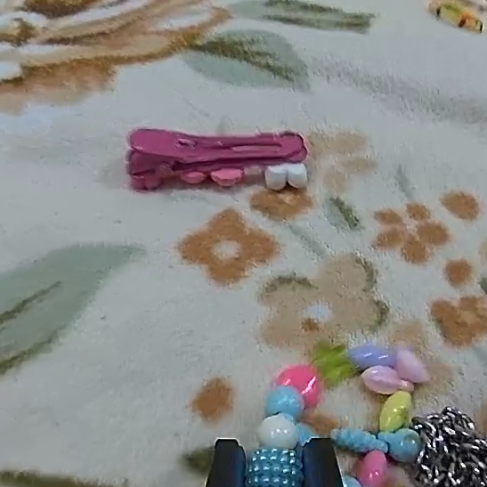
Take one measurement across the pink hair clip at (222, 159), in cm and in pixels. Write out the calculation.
Physical size ~ 5.7 cm
Edge pixels: (127, 159), (304, 159)
Apparent size = 304 - 127 = 177 px
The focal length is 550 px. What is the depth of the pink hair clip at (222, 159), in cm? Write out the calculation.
Distance from the camera = focal length * physical size / apparent size = 550 * 5.7 / 177 = 17.7 cm
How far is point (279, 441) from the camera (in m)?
0.12
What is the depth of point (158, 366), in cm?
14.2
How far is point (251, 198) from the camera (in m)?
0.17
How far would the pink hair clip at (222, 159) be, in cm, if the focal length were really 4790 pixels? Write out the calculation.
Distance from the camera = focal length * physical size / apparent size = 4790 * 5.7 / 177 = 154.3 cm
